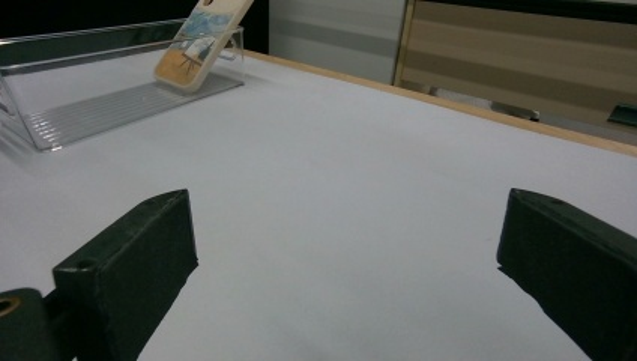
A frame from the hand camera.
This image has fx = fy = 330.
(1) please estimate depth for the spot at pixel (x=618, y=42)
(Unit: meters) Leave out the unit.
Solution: 1.06
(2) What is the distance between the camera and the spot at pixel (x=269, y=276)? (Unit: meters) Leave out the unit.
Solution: 0.19
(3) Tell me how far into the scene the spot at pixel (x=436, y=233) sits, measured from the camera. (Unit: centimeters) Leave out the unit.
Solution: 23
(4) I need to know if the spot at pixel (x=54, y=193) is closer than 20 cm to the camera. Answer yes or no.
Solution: no
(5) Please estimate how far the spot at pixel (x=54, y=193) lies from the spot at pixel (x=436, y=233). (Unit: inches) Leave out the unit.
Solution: 11
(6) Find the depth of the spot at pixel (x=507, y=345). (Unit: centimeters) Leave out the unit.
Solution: 16
